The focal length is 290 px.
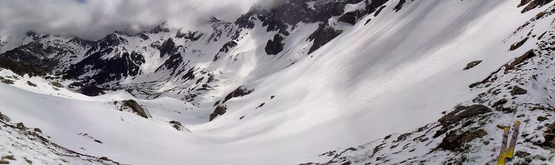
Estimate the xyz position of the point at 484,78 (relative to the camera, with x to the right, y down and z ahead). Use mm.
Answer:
(14095, -249, 19202)

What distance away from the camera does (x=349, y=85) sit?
4195 centimetres

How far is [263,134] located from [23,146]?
27.4 metres

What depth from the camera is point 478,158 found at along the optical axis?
9.10m

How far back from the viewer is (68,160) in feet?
41.6

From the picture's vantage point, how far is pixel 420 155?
1184 centimetres

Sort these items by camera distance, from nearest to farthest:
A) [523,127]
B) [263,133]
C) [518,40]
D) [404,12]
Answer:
[523,127] → [518,40] → [263,133] → [404,12]

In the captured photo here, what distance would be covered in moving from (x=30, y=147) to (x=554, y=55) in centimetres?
2788

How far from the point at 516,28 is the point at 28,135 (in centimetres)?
3744

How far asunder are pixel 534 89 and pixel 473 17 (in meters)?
35.0

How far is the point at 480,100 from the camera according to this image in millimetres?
15534

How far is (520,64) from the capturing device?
700 inches

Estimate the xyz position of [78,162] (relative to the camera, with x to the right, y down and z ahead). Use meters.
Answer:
(-9.05, 3.62, 13.21)

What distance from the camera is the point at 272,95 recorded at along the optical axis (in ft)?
222

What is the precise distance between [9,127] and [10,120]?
3.16m

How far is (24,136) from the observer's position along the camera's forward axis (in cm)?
1400

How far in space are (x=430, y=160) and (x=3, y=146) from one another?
15.8m

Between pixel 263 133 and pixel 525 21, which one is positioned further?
pixel 263 133

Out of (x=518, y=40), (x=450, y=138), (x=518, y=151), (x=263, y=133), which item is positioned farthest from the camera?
(x=263, y=133)

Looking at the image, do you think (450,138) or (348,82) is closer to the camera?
(450,138)

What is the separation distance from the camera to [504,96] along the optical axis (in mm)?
14163

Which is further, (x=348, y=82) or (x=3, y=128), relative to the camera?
(x=348, y=82)

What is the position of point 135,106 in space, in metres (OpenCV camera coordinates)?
(-23.48, 3.93, 47.90)
